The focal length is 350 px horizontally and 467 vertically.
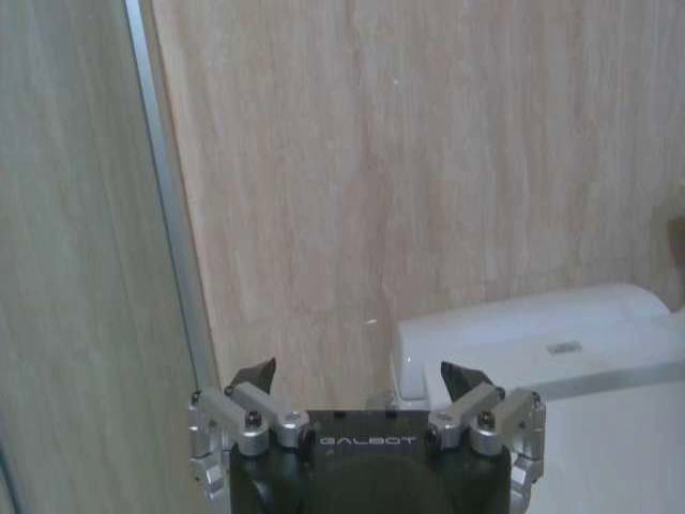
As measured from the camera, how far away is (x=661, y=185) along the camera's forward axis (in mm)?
648

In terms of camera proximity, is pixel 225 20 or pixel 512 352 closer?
pixel 512 352

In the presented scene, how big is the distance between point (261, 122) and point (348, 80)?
167 millimetres

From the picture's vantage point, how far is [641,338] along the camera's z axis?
43.9 cm

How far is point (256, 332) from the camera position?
69.6 centimetres

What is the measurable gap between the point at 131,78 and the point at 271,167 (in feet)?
0.89

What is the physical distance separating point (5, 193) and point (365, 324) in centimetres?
69.8

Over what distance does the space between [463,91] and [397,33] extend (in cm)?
14.1

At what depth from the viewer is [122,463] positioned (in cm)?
77.6

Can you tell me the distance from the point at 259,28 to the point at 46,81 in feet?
1.30

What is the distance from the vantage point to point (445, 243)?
67.2cm

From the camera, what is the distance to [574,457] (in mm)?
344

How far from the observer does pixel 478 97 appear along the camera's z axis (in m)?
0.63

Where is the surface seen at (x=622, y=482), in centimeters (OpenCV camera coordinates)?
(25.4, 15.1, 32.0)

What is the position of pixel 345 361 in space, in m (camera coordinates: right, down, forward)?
(-0.004, 0.147, 0.700)

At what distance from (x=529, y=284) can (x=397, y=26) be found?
0.44m

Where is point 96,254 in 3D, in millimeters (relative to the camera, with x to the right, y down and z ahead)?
(-494, -15, 683)

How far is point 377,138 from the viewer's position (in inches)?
25.20

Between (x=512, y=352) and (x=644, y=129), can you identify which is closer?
(x=512, y=352)

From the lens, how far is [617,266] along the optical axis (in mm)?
672

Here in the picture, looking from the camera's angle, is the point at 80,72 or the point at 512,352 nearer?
the point at 512,352
